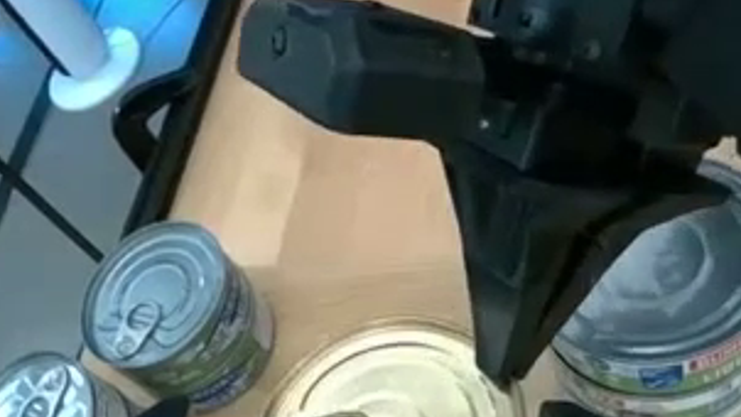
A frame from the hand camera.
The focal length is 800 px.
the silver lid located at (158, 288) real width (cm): 8.4
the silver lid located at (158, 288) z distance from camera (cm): 41.0
